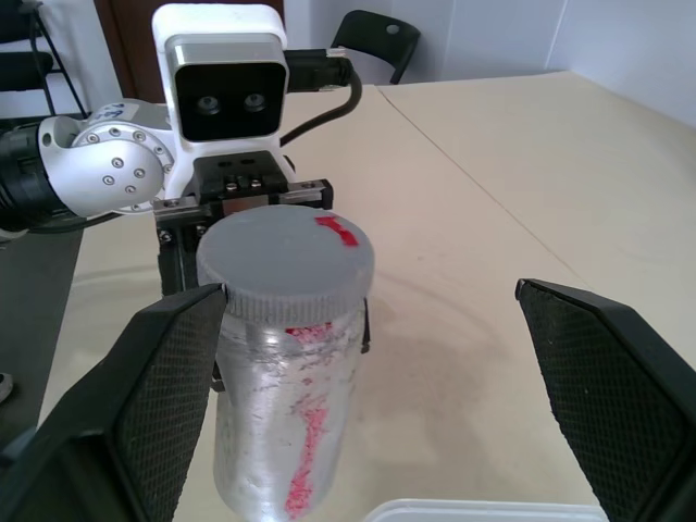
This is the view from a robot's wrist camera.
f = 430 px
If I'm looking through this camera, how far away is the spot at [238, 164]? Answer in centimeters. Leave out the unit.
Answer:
18
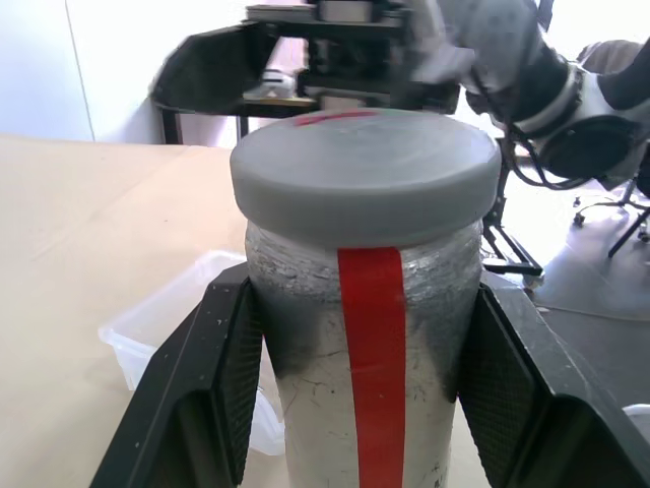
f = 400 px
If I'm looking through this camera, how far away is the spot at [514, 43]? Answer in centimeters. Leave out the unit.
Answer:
24
